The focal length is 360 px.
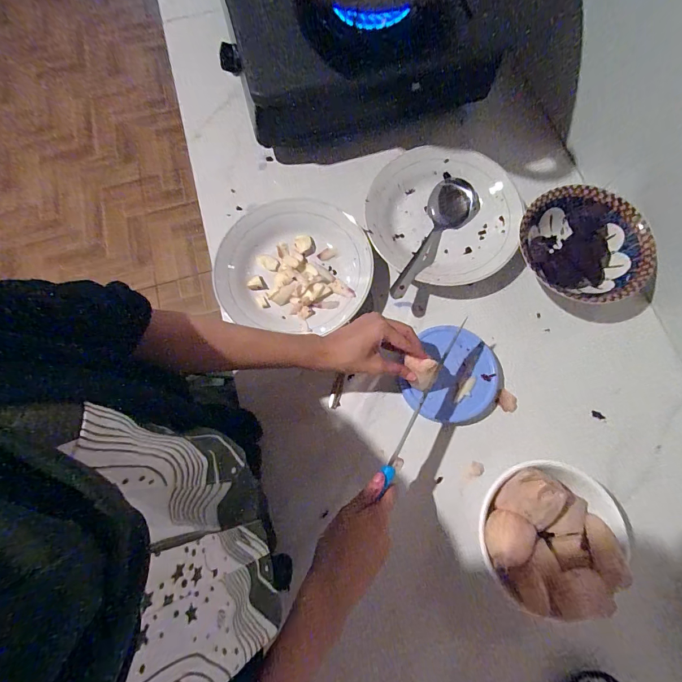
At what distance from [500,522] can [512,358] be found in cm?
22.8

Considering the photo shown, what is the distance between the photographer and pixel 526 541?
1.165 ft

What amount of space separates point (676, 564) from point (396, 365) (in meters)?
0.388

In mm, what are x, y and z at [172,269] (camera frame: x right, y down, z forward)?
(-643, -277, 1382)

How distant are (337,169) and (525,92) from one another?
1.023ft

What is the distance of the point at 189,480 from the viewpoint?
9.74 inches

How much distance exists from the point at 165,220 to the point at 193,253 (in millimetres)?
155

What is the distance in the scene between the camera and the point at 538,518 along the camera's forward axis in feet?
1.198

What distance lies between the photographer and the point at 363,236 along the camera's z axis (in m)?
0.501

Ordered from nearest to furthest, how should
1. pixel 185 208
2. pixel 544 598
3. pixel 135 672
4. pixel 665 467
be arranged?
pixel 135 672 < pixel 544 598 < pixel 665 467 < pixel 185 208

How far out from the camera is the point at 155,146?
1315mm

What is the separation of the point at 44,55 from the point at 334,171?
150.9 cm

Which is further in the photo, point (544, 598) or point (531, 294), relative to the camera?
point (531, 294)

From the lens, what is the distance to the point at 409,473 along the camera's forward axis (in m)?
0.451

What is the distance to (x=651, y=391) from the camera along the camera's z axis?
45.6cm

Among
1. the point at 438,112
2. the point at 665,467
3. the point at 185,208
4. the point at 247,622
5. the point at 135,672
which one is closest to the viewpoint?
the point at 135,672

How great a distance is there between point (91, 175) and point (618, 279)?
1.688m

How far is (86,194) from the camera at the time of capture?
1.383 m

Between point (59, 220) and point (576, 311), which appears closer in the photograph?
point (576, 311)

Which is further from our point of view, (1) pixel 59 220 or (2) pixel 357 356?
(1) pixel 59 220

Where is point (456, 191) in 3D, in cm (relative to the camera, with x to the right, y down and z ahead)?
(17.0, -22.1, 51.4)

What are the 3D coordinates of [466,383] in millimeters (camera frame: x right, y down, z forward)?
(161, 53, 450)

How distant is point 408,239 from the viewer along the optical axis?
1.692 ft
